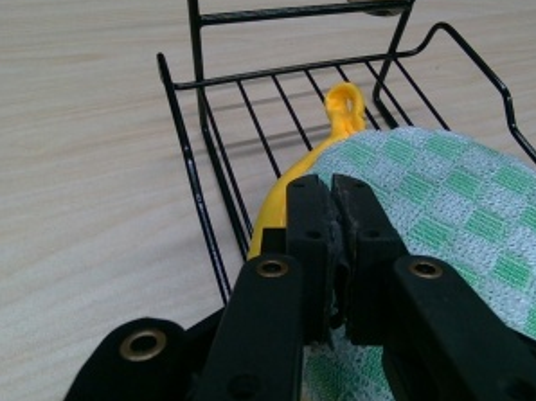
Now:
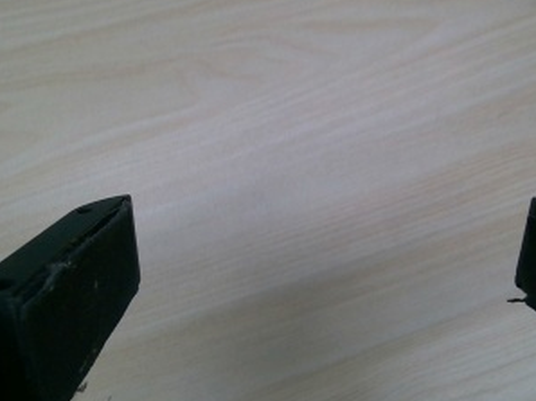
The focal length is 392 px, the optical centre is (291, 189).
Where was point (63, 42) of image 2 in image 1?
out of view
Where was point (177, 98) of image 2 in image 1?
out of view
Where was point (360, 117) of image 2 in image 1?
out of view
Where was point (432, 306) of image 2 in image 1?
out of view
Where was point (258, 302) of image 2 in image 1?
out of view
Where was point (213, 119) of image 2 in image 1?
out of view
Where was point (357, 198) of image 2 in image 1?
out of view
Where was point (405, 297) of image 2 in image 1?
out of view
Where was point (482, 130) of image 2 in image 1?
out of view
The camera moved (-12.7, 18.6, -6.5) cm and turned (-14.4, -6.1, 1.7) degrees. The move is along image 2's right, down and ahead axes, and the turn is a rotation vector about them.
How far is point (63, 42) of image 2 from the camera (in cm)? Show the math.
In image 1: out of view, so can't triangulate
Depth by eye ~ 19.7 cm
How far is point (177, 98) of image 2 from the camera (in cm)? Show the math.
In image 1: out of view, so can't triangulate
Depth by eye ~ 18.6 cm
